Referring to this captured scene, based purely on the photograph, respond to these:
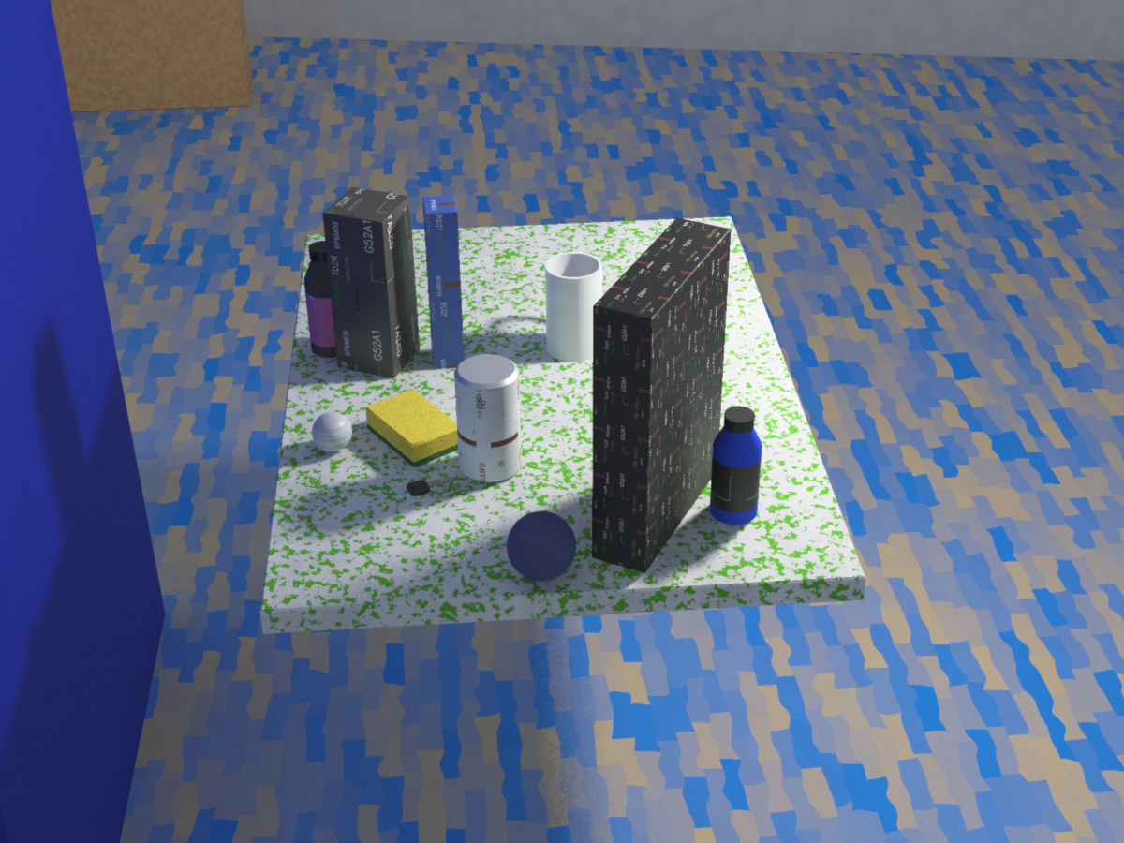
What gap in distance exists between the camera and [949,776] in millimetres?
2210

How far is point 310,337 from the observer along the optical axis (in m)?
1.892

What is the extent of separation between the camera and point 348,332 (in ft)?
6.023

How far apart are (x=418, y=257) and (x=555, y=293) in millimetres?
329

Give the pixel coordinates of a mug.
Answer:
(571,304)

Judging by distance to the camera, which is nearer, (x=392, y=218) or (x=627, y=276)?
(x=627, y=276)

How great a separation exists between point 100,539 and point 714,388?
920 millimetres

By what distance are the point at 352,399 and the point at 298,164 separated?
7.310 feet

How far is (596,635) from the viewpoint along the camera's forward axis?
96.85 inches

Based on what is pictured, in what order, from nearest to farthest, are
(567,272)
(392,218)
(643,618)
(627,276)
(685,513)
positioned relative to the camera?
(627,276), (685,513), (392,218), (567,272), (643,618)

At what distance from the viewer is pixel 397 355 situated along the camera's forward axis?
72.64 inches

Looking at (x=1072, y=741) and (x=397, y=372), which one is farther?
(x=1072, y=741)

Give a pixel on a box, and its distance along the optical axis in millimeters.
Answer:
[657,391], 1450 millimeters

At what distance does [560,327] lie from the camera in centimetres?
185.7

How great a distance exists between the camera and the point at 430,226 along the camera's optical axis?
176.4cm

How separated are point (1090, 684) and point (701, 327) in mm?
1161

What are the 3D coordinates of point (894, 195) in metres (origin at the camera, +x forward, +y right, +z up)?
(3.749, 0.779, 0.529)

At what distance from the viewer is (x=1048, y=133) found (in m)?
4.041

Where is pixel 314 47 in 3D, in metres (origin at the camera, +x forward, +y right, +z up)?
(4.591, -0.710, 1.072)
